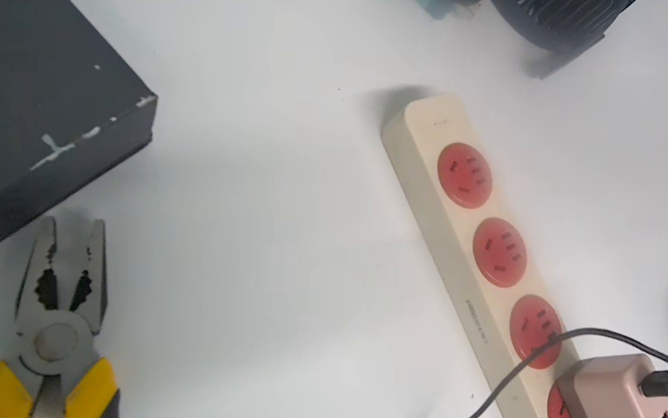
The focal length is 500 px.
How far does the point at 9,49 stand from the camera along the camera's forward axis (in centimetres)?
19.8

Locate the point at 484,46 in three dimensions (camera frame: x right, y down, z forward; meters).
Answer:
(0.113, -0.113, 0.355)

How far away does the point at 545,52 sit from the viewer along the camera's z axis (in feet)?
1.251

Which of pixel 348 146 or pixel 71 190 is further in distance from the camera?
pixel 348 146

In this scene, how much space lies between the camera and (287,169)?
27.1cm

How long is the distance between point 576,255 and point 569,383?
0.356ft

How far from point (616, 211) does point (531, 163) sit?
3.49 inches

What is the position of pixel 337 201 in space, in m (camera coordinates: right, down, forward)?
(0.005, -0.004, 0.275)

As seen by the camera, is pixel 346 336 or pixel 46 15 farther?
pixel 346 336

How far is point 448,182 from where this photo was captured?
0.880 ft

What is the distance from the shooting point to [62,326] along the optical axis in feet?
0.669

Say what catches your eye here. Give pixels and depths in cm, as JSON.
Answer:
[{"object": "pink adapter", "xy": [618, 410], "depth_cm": 22.3}]

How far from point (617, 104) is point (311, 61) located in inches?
11.05

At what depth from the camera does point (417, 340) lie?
26.8 centimetres

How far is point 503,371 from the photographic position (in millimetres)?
262

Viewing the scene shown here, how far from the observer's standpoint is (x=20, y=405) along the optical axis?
7.60 inches

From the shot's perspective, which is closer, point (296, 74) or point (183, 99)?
point (183, 99)

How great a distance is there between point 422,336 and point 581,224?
0.518 ft
